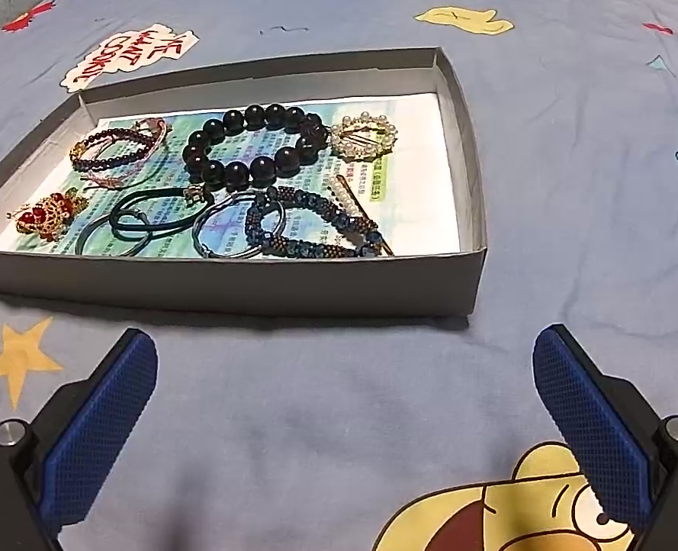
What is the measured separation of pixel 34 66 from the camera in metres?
0.460

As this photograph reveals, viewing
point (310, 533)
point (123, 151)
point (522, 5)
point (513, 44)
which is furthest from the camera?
point (522, 5)

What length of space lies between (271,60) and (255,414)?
0.239m

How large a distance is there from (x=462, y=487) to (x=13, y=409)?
0.198 m

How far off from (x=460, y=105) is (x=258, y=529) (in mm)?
217

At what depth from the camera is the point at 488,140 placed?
26.3 cm

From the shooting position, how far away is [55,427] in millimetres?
67

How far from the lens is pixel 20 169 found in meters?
0.275

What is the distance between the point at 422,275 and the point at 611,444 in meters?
0.101

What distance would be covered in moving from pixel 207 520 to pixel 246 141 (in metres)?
0.227

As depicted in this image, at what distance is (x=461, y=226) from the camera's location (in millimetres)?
206

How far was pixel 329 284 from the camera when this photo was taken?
172mm

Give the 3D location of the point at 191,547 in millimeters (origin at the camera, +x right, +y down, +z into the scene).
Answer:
(-52, 100, 143)

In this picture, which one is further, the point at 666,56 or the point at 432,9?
the point at 432,9

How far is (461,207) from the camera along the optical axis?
212mm

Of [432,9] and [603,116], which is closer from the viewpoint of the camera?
[603,116]

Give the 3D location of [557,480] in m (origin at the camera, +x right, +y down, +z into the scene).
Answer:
(0.073, 0.073, 0.138)

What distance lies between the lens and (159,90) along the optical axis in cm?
32.1

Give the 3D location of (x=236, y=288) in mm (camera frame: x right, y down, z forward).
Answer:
(-40, 6, 180)

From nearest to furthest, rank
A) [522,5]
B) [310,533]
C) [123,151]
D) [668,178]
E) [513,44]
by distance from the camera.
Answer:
[310,533]
[668,178]
[123,151]
[513,44]
[522,5]

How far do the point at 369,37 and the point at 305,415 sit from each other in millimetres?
350

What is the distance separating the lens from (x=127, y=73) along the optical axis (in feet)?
1.319

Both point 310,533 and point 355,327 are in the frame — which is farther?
point 355,327
